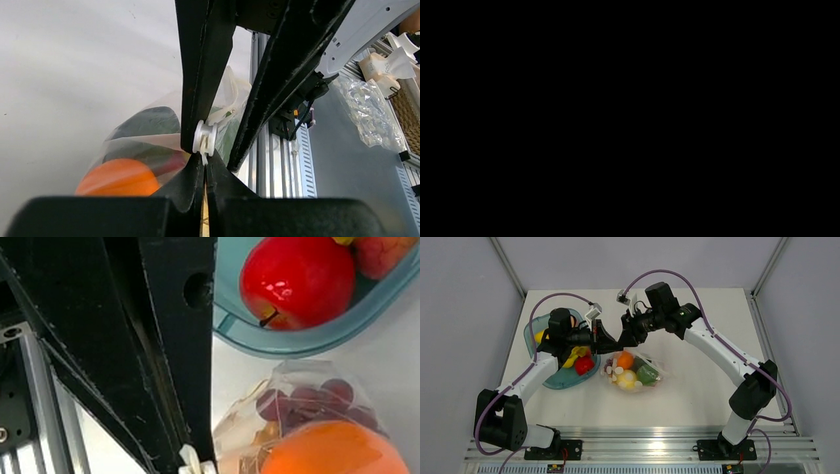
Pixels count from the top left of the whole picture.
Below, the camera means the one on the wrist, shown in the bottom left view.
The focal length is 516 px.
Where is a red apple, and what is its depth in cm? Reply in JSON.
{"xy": [295, 274], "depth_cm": 34.5}
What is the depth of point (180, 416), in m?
0.139
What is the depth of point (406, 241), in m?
0.336
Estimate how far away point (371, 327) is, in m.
0.389
